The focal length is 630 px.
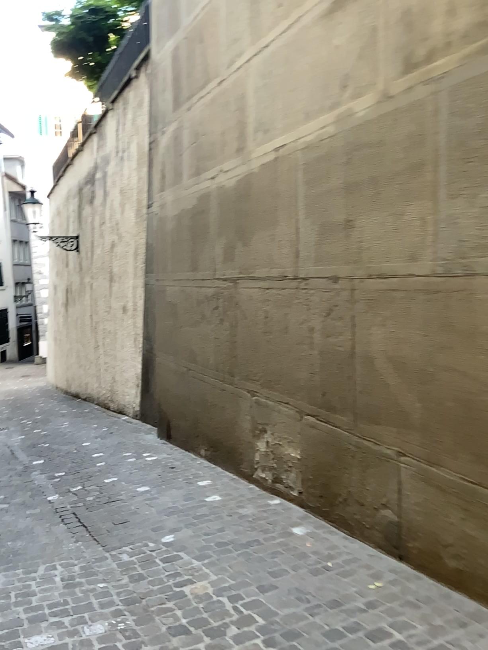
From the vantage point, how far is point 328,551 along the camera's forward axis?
11.4 ft

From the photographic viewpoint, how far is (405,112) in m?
3.06

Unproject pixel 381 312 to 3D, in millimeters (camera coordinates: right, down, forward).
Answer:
(723, -68, 3349)

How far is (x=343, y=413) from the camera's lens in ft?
12.4

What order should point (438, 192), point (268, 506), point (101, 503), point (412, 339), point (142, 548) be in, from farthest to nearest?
point (101, 503) > point (268, 506) > point (142, 548) > point (412, 339) > point (438, 192)

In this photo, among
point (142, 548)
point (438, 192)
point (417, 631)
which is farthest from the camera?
point (142, 548)

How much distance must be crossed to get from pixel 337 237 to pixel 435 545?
5.63 ft

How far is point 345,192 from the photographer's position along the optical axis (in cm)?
358

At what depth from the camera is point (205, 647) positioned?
2636mm

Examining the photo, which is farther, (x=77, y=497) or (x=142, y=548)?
(x=77, y=497)

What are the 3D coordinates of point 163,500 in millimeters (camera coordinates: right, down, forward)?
(-587, 1282, 4673)

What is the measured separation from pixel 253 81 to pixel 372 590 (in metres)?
3.50

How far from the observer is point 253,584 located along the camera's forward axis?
316 centimetres

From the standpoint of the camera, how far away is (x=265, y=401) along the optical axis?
15.7ft

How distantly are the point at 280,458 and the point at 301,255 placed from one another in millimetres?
1500

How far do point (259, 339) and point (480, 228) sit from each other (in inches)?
93.0

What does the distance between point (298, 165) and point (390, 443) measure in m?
1.84

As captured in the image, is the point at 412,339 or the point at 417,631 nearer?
the point at 417,631

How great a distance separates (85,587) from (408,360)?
2007mm

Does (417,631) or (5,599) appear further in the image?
(5,599)

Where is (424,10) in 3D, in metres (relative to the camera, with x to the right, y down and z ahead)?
(0.83, -1.45, 2.91)

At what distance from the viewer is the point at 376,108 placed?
3.28m

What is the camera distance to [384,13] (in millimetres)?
3171
